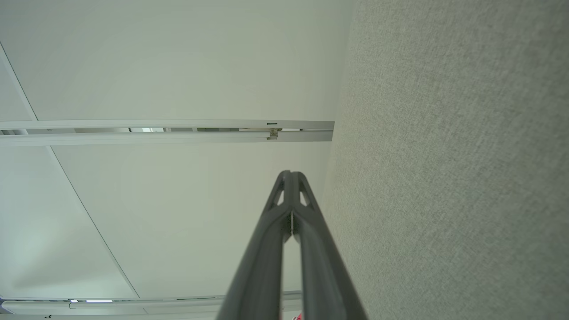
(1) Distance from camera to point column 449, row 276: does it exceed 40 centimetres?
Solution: no
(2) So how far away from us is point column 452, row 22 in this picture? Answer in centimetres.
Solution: 15.1
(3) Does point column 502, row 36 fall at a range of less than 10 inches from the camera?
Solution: yes
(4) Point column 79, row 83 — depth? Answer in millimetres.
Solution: 517
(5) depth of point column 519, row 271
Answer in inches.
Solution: 4.3
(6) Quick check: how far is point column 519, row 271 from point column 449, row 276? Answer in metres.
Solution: 0.051
